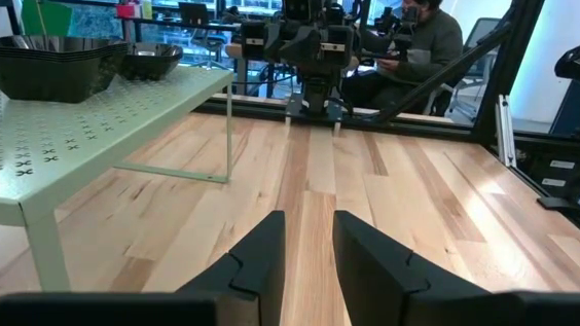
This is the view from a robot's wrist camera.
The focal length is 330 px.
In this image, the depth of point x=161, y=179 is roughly 46 centimetres.
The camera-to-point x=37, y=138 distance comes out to 18 centimetres.
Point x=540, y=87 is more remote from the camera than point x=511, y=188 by 328 centimetres.
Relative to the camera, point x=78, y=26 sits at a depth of 459 centimetres.
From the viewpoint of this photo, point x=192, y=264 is 32 centimetres away.
